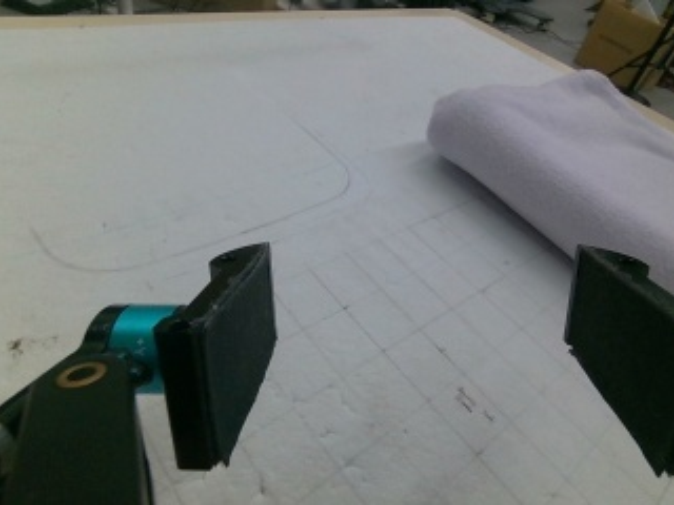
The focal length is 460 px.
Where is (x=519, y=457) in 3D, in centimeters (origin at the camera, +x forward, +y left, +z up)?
(14.6, -6.0, -6.8)

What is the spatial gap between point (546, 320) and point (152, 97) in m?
0.244

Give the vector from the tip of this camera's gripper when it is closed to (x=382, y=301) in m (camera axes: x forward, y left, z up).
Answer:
(0.075, 0.001, -0.013)

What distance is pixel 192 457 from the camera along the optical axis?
0.229 ft

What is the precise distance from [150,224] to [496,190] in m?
0.167

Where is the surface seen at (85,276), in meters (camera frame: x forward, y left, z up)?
(0.173, 0.091, -0.009)

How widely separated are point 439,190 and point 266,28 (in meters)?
0.231

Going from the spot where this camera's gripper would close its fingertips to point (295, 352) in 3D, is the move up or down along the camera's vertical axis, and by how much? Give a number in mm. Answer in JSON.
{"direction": "down", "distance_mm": 28}

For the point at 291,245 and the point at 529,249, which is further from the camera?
the point at 529,249

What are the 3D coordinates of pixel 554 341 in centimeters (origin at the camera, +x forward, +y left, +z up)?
(18.5, -9.2, -3.8)

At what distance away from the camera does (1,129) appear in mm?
228

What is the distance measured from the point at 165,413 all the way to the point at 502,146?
7.44 inches

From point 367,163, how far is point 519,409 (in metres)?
0.155

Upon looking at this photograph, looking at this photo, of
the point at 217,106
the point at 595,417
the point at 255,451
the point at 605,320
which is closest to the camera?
the point at 605,320

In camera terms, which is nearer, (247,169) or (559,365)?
(559,365)

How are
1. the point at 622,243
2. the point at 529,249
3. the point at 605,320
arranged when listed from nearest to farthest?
the point at 605,320, the point at 622,243, the point at 529,249

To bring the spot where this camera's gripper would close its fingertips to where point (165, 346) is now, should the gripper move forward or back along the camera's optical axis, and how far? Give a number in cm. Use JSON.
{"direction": "back", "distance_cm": 4.4}

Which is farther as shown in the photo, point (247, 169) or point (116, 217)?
point (247, 169)

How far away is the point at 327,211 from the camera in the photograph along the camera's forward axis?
0.223 m

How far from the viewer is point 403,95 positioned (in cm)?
33.8

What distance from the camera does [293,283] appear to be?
186 millimetres

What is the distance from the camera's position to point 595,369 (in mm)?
86

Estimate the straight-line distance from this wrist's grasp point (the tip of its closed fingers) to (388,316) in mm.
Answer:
71

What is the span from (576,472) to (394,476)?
6.3cm

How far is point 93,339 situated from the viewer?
7.7cm

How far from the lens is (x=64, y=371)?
6.6 cm

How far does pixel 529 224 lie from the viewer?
244 millimetres
